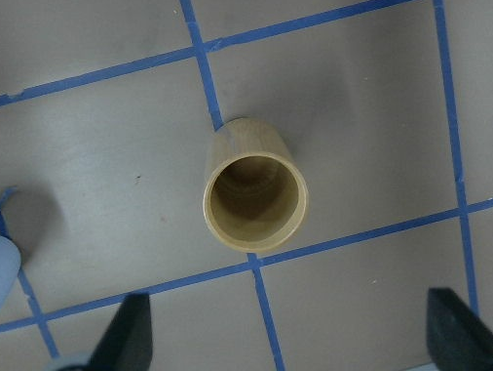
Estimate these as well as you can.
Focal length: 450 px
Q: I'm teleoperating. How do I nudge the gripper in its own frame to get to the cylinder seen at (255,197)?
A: left by 0.9 cm, down by 3.6 cm and forward by 29.3 cm
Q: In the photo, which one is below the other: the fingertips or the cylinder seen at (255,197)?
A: the fingertips
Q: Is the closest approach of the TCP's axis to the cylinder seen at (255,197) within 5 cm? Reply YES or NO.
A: YES
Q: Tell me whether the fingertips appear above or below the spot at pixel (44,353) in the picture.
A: above
